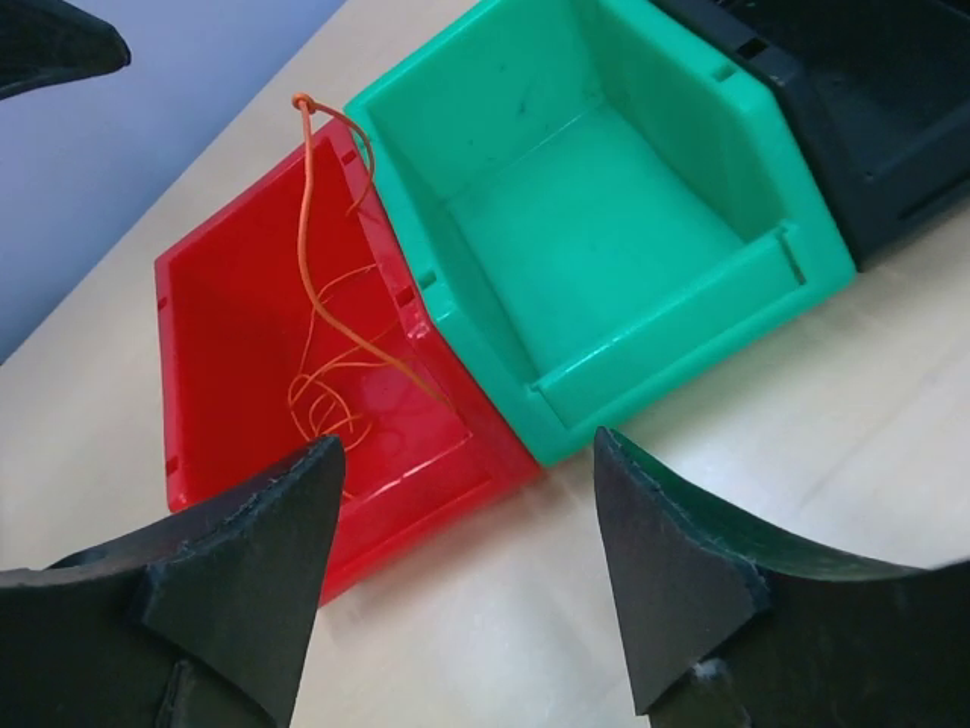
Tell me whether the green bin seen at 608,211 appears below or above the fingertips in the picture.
above
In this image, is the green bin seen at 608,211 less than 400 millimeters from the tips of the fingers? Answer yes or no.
yes
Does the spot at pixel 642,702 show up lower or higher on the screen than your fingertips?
lower
